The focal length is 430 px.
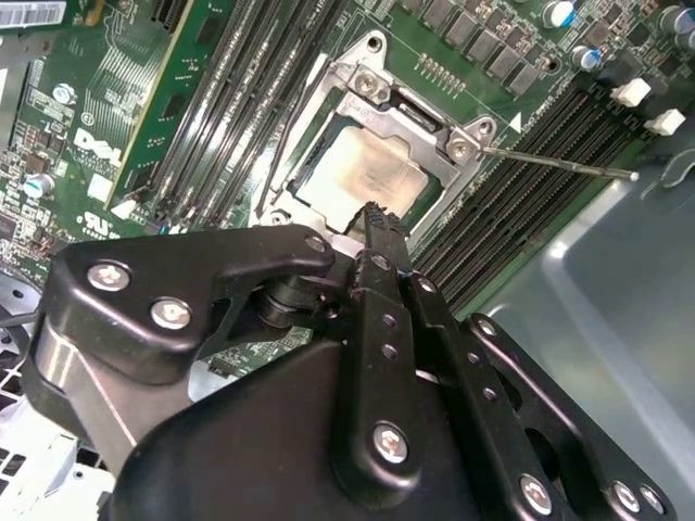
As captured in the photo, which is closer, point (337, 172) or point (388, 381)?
point (388, 381)

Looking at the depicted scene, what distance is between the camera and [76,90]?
170 millimetres

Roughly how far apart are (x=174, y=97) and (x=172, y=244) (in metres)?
0.091

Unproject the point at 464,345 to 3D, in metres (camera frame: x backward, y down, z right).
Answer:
(-0.098, 0.020, 0.027)

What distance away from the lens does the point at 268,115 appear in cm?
17.3

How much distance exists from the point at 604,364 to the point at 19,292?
0.292 m

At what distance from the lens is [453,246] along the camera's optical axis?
20.5 centimetres

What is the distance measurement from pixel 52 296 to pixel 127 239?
0.68 inches

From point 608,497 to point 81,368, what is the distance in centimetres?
9.3

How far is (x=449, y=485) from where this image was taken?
0.069 metres

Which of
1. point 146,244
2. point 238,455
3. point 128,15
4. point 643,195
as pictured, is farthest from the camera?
point 643,195

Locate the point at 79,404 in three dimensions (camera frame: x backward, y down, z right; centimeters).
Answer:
(-6.8, 2.3, -4.2)

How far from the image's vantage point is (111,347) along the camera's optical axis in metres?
0.065

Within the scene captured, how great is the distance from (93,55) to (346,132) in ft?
0.331

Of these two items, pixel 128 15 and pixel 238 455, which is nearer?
pixel 238 455

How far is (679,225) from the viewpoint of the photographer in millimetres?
157

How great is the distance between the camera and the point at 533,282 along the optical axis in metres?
0.203

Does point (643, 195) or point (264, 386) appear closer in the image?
point (264, 386)

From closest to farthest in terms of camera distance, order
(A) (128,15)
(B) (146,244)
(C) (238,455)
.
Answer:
(C) (238,455) → (B) (146,244) → (A) (128,15)

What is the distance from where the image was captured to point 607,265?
176 millimetres

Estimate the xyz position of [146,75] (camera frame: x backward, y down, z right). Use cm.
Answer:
(-16.7, -7.2, -7.8)

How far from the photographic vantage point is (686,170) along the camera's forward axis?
0.527ft

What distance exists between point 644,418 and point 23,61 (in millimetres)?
223
